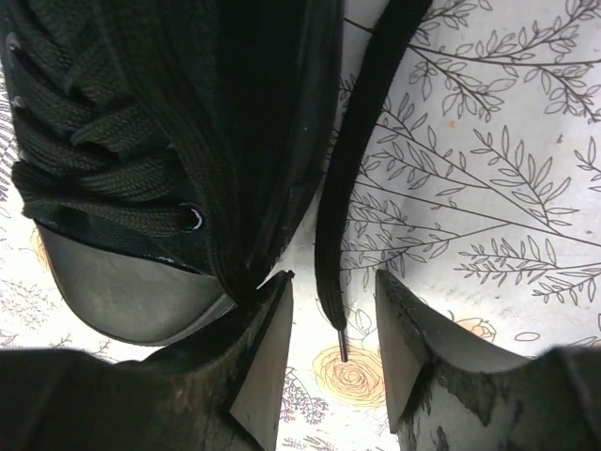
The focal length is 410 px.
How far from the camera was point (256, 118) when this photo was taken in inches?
3.89

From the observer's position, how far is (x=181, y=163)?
0.10m

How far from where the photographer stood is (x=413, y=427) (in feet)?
0.26

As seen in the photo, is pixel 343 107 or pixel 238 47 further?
pixel 343 107

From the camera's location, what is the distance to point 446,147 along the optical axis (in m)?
0.12

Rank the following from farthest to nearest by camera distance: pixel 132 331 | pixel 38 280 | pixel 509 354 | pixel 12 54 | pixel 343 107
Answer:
pixel 38 280
pixel 132 331
pixel 343 107
pixel 12 54
pixel 509 354

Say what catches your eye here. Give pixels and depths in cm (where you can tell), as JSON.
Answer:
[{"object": "toe cap", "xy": [121, 292], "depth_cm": 13.4}, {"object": "loose lace", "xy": [356, 169]}]

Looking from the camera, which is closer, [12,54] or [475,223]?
[12,54]

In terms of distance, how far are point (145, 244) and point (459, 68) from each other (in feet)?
0.33

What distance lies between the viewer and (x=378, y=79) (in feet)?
0.38

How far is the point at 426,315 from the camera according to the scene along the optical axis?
9.7 cm

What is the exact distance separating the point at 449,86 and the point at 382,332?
7.7 cm

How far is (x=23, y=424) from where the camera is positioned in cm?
3.3

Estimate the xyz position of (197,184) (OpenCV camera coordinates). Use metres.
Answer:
(-0.023, -0.009, 0.092)

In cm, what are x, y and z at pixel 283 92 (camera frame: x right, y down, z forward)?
(-0.4, -3.2, 9.8)

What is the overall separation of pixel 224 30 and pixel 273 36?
11 millimetres

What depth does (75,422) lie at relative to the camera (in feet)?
0.12

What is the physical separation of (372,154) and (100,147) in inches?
2.98
